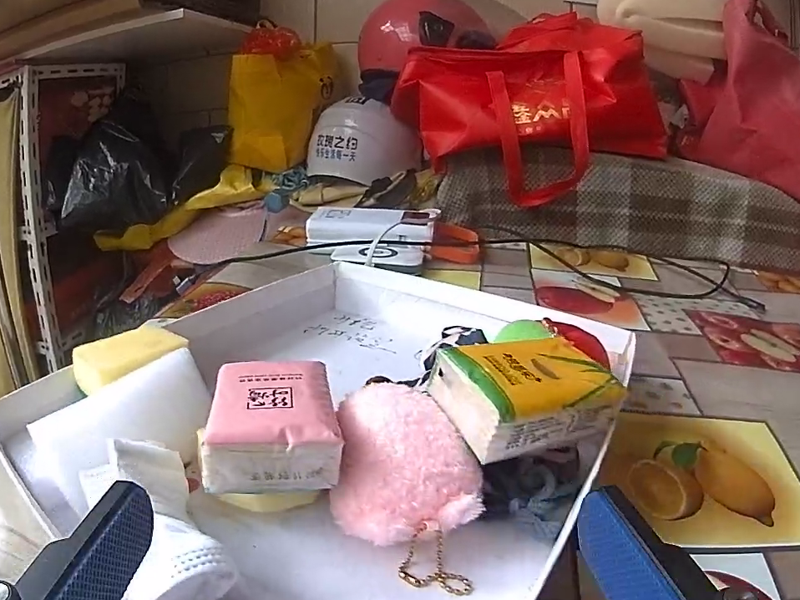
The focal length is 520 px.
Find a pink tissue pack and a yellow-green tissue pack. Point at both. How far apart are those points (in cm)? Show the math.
Pink tissue pack: pixel (271, 424), depth ≈ 18.0 cm
Yellow-green tissue pack: pixel (525, 388), depth ≈ 19.1 cm
Offset in the image plane ≈ 9.6 cm
Depth offset = 19.1 - 18.0 = 1.1 cm
Straight-line distance = sqrt(offset in the image plane^2 + depth offset^2) = sqrt(9.6^2 + 1.1^2) = 9.7 cm
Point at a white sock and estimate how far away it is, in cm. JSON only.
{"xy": [179, 566], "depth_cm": 14.7}
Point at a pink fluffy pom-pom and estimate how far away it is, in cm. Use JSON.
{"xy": [406, 467], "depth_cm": 18.7}
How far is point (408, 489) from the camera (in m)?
0.183
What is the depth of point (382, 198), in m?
0.815
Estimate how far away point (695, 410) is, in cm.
29.0
